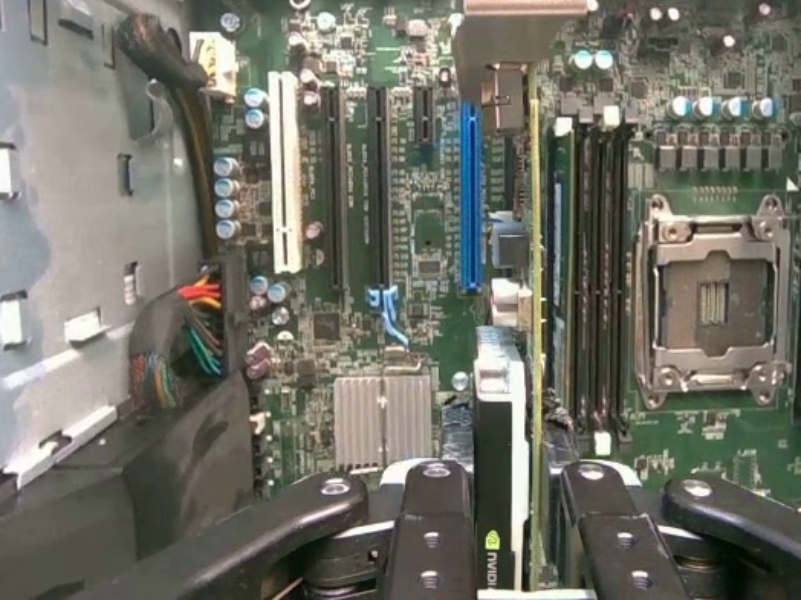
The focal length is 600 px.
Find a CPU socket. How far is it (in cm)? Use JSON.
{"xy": [711, 272], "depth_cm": 28.5}
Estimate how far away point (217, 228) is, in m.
0.264
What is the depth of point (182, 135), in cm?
25.7
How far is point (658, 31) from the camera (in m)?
0.274
